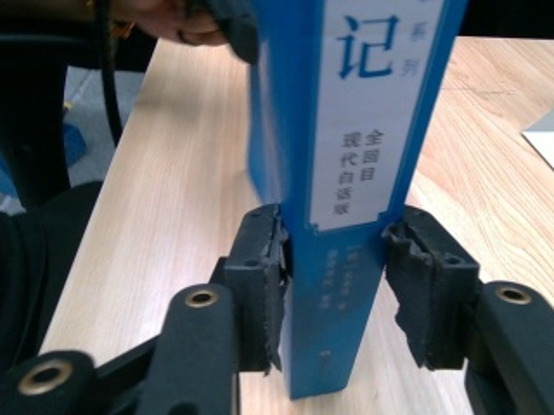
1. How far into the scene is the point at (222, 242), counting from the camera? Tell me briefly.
The range from the camera to the point at (222, 242) is 0.237 m.
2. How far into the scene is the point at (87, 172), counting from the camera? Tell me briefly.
The range from the camera to the point at (87, 172) is 1.298 m.
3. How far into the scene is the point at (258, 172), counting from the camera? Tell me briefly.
The range from the camera to the point at (258, 172) is 0.243 m.
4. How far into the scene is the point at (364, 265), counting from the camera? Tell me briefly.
The range from the camera to the point at (364, 265) is 0.097 m.
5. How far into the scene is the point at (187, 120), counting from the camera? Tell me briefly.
The range from the camera to the point at (187, 120) is 0.332 m.
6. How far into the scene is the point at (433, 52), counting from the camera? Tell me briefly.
The range from the camera to the point at (433, 52) is 0.063 m.
